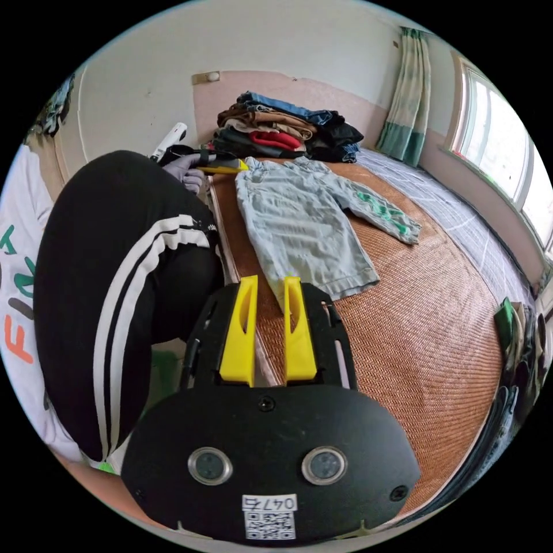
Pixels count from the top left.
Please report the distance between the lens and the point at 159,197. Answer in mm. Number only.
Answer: 151
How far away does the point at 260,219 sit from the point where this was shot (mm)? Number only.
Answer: 339
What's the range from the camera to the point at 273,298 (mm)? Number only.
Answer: 254
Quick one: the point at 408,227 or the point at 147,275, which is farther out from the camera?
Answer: point at 408,227
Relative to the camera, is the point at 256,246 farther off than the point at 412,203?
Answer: no
